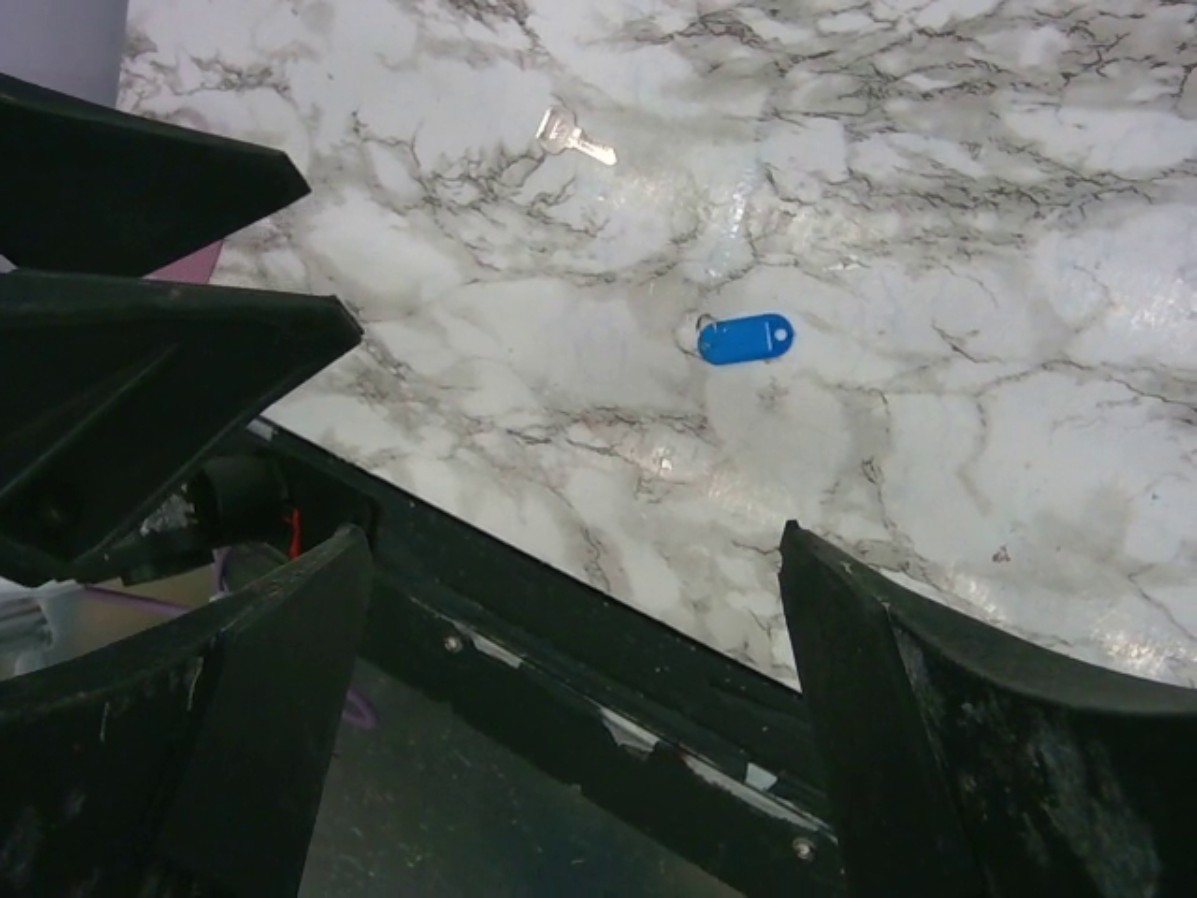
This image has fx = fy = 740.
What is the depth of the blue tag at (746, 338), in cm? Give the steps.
Real span ≈ 4.9 cm
Opposite edges: (698, 345), (792, 333)
Apparent span = √((792 − 698)² + (345 − 333)²) = 95 px
Distance = focal length × real span ÷ apparent span = 740 × 4.9 ÷ 95 = 38.2 cm
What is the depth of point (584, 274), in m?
0.413
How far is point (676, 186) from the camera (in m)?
0.385
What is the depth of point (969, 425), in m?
0.338
